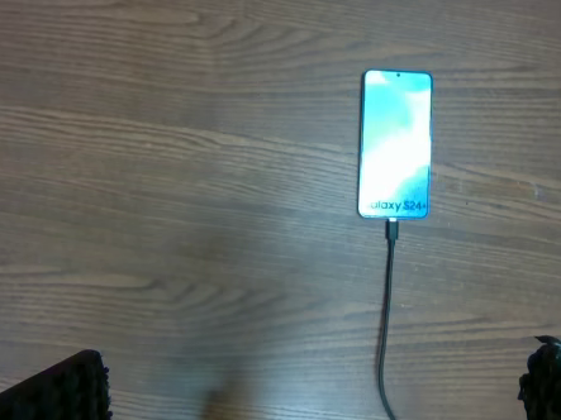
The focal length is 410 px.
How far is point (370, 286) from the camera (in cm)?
44.5
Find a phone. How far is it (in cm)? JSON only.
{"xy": [398, 90], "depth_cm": 43.8}
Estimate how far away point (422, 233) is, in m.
0.45
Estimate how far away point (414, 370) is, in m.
0.45
